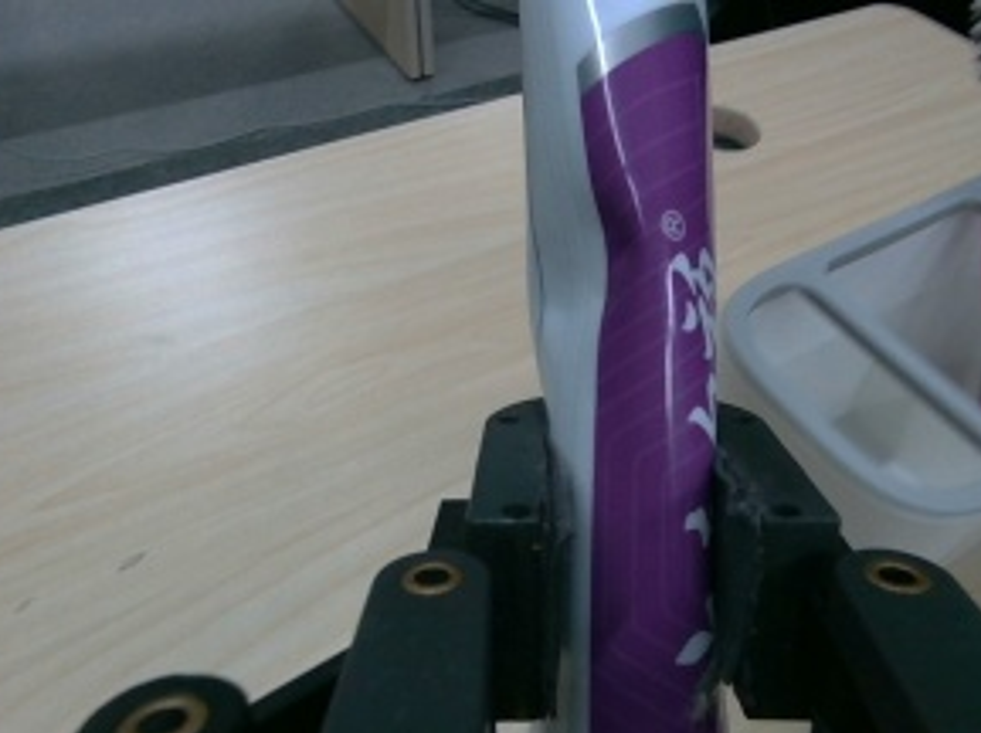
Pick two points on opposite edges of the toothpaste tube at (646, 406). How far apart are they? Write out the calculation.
Actual size ≈ 2.1 cm
Opposite edges: (548, 407), (714, 406)
Size in the image = √((714 - 548)² + (407 - 406)²) = 166 px
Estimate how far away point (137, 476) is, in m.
0.267
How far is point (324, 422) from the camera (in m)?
0.288
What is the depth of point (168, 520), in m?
0.257
